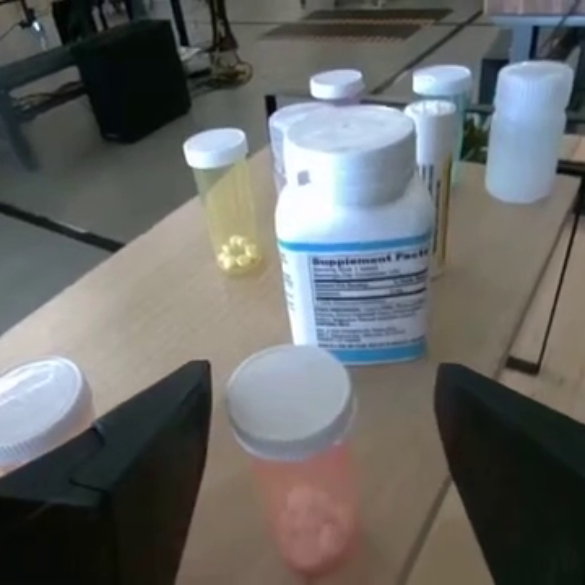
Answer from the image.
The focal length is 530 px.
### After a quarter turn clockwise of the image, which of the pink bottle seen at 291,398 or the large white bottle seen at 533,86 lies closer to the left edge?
the pink bottle

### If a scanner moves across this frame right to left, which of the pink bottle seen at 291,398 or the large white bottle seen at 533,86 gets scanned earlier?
the large white bottle

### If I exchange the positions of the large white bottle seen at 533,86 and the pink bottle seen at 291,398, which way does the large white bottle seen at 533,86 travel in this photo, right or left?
left

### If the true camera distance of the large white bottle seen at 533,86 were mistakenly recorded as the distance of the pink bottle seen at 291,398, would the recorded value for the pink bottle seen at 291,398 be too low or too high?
too high

